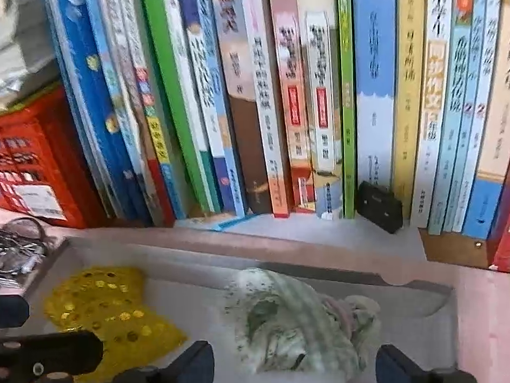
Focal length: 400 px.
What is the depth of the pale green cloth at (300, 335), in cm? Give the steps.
True size ≈ 4.1 cm
Edges: (298, 370), (304, 283)
Size in pixels = √((304 - 298)² + (370 - 283)²) = 87 px
Distance from the camera = focal length × true size / size in pixels = 400 × 4.1 / 87 = 18.9 cm
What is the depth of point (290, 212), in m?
0.350
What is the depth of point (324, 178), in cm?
31.6
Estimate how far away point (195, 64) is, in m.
0.261
